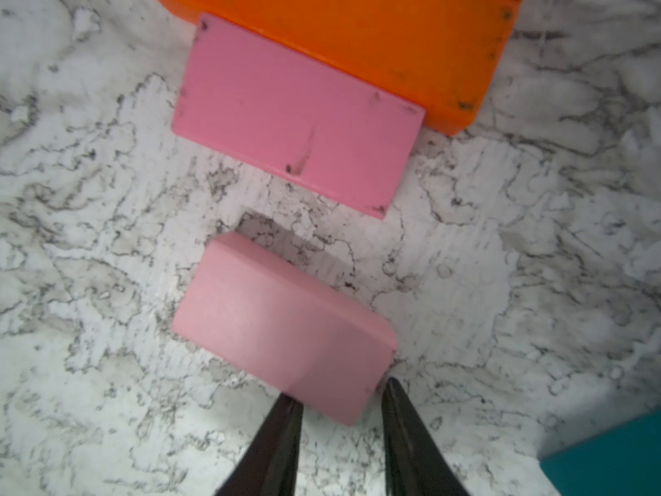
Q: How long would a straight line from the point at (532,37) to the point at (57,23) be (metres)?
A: 0.141 m
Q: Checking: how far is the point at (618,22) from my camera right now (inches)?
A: 3.0 in
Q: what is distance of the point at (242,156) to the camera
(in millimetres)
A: 73 mm
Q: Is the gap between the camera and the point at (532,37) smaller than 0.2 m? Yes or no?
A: yes
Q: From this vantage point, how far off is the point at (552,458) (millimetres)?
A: 95 mm
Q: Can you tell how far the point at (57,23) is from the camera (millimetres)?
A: 86 mm
